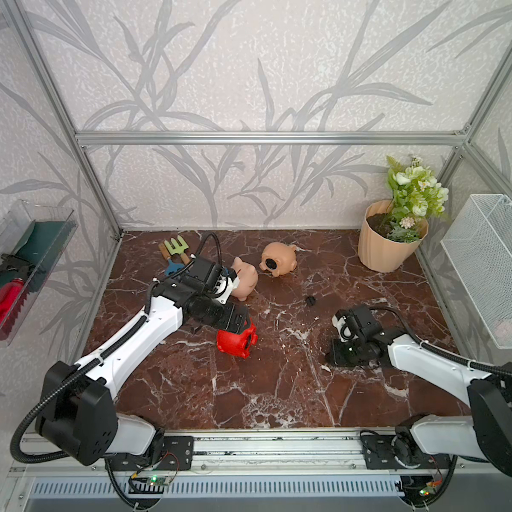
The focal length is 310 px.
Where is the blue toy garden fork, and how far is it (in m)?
(176, 269), 1.089 m
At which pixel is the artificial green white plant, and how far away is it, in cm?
(418, 196), 88.8 cm
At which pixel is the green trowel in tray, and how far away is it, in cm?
(38, 247), 75.7 cm
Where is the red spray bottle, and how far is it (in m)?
(1, 315), 0.580 m
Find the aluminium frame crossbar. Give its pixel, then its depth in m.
(429, 138), 0.952 m
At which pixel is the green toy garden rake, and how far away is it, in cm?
(181, 247), 115.8 cm
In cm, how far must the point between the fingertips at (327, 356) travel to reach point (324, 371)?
4.3
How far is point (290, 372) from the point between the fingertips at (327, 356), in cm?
11.5
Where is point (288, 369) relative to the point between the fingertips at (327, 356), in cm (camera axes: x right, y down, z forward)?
-11.3, 3.2, -1.2
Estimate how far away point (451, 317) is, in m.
1.04
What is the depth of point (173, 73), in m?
0.84
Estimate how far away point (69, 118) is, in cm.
90.6
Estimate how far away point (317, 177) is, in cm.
110.3
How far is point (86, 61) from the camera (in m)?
0.81
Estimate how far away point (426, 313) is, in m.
1.00
